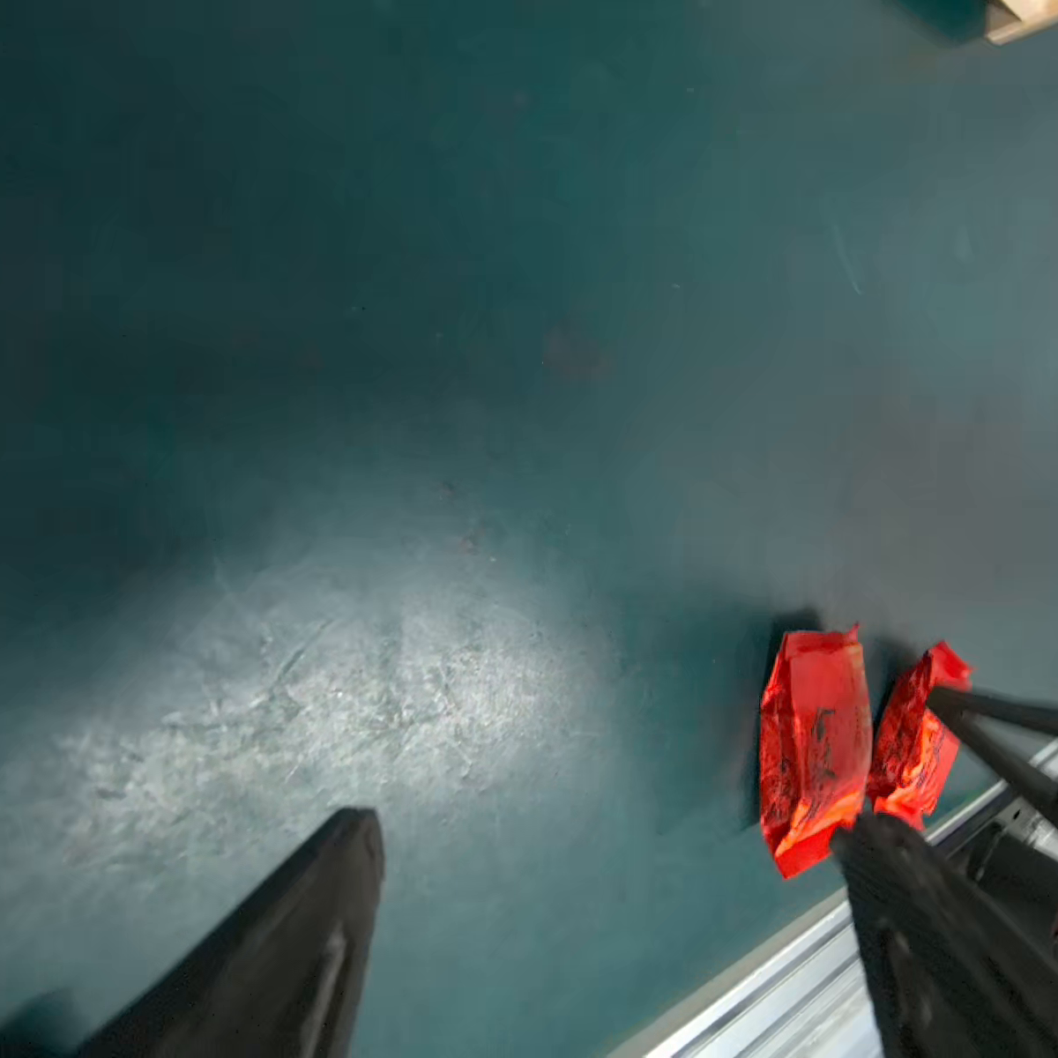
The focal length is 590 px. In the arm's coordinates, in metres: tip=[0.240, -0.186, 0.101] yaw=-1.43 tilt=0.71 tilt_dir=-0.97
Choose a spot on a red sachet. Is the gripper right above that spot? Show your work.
Red sachet: at (817, 721)
Spot straight below the gripper: (421, 656)
Error right in the image ≈ 0.160 m
Error up in the image ≈ -0.063 m
Image right, in the arm's axes = (cos(yaw), sin(yaw)) = (cos(-1.43), sin(-1.43)) = (0.140, -0.990)
Image up, in the arm's axes = (-sin(yaw), cos(yaw)) = (0.990, 0.140)
Move = error right × image right + error up × image up = 0.160 × (0.140, -0.990) + (-0.063) × (0.990, 0.140) = (-0.040, -0.167) m
Target = tip + move = (0.240, -0.186) + (-0.040, -0.167) = (0.200, -0.353) m
Length of the move = √((-0.040)² + (-0.167)²) = 0.172 m
Lined up (within 0.02 m)? 0.172 ≥ 0.02, so no
